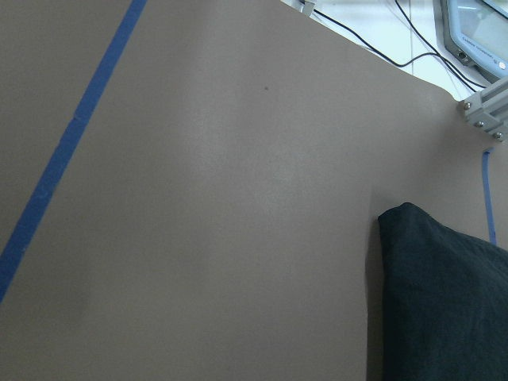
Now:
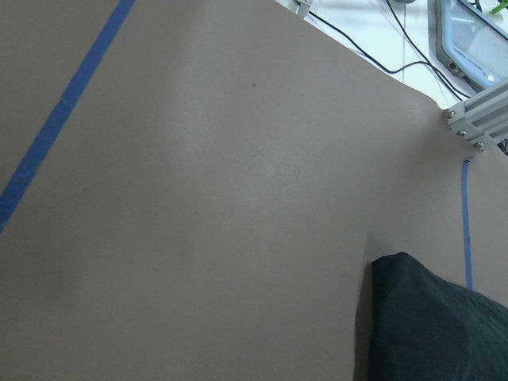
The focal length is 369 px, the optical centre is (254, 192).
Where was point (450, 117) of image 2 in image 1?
[466, 108]
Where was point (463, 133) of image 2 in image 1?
[481, 124]
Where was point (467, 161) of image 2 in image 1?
[487, 152]
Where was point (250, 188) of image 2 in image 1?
[269, 195]
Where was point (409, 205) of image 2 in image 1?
[431, 202]
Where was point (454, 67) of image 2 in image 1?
[463, 56]
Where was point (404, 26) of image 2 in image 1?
[410, 18]
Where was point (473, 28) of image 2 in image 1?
[479, 15]
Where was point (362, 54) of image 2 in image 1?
[369, 49]
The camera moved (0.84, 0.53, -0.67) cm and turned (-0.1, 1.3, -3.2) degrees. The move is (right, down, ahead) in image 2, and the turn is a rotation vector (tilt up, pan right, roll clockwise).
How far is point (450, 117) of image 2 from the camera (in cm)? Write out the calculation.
Match in image 1: (466, 108)
Lens distortion: small
With the camera's turn undone = (466, 108) rotated by (0.1, -1.3, 3.2) degrees = (459, 120)
Disparity in x = 459 − 450 = 9 px, too small to triangulate
Depth by eye ≈ 44.4 cm
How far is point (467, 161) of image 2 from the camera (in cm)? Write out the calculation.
Match in image 1: (487, 152)
Lens distortion: small
With the camera's turn undone = (487, 152) rotated by (0.1, -1.3, 3.2) degrees = (477, 165)
Disparity in x = 477 − 467 = 10 px
Pixels from centre = 477 − 254 = 223 px
Depth = (focal length × move right − pixels from centre × move ahead) / disparity = (369 × 0.84 − 223 × (-0.67)) / 10 = (309.96 − (-149.41)) / 10 = 459.37 / 10 = 45.9 cm
